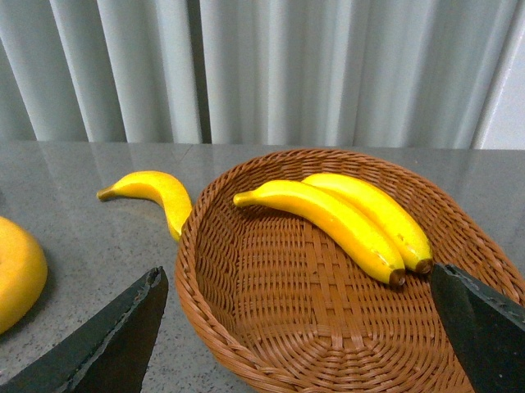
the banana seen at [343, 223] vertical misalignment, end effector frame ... down by 0.114 metres
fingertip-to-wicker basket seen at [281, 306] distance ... 0.188 metres
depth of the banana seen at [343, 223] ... 0.327 metres
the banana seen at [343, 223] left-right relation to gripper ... right
